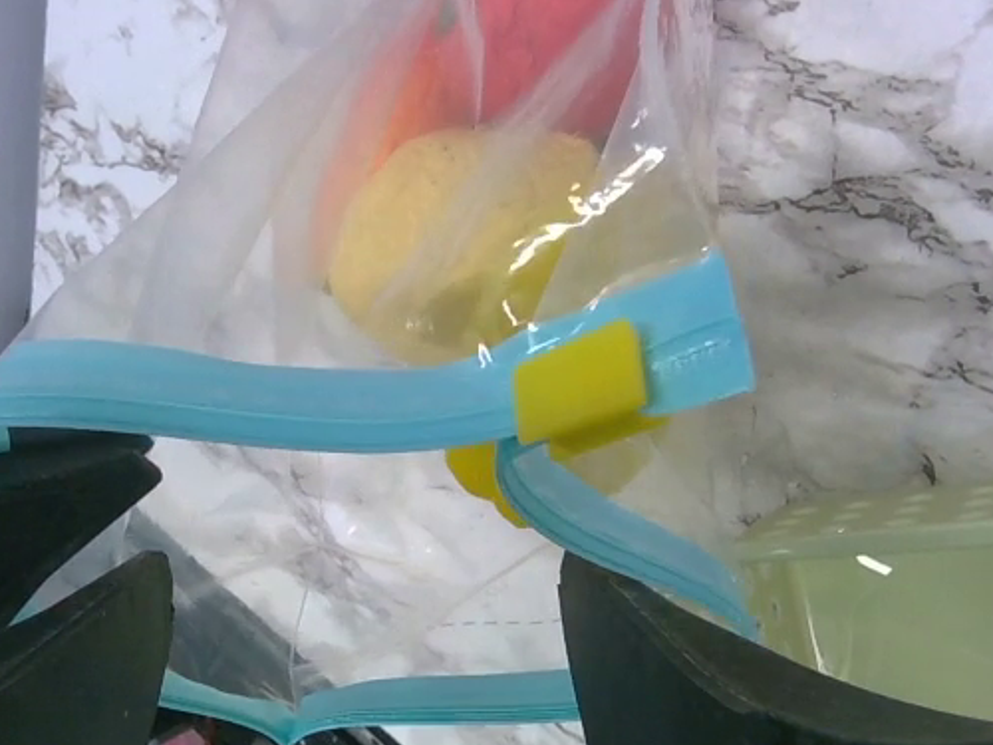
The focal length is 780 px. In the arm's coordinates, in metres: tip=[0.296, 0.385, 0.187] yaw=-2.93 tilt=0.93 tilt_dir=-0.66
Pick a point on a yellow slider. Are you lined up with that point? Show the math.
Yellow slider: at (580, 378)
Spot straight below the gripper: (684, 440)
Error right in the image ≈ 0.044 m, after correcting for the viewing angle (in raw pixels, the point is left of the landing spot)
Error up in the image ≈ 0.038 m
Image right, in the arm's axes = (cos(yaw), sin(yaw)) = (cos(-2.93), sin(-2.93)) = (-0.978, -0.210)
Image up, in the arm's axes = (-sin(yaw), cos(yaw)) = (0.210, -0.978)
Move = error right × image right + error up × image up = 0.044 × (-0.978, -0.210) + 0.038 × (0.210, -0.978) = (-0.035, -0.046) m
Target = tip + move = (0.296, 0.385) + (-0.035, -0.046) = (0.261, 0.339) m
Distance to move = √((-0.035)² + (-0.046)²) = 0.058 m
Lined up (within 0.02 m)? 0.058 ≥ 0.02, so no
